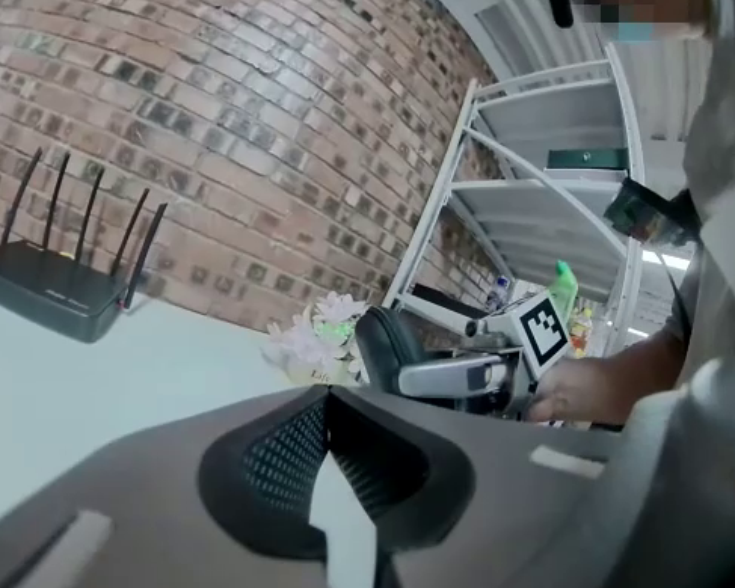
[request] Distance of the point at <133, 314> relative to the case at <382, 339>? Use a full sentence.
[reply] distance from the case at <382, 339> to the point at <133, 314> is roughly 17.5 in
[request] does the camera sit more than 20 in from the point at <450, 246>
(yes/no)
[reply] Yes.
[request] Guess how far the case at <382, 339> is from the lens. Use a full sentence.
[reply] Relative to the camera, the case at <382, 339> sits at a depth of 8.2 in.
[request] Estimate how far from the lens the point at <133, 314> is. Use a full sentence.
[reply] From where the picture was taken, the point at <133, 314> is about 11.3 in away.
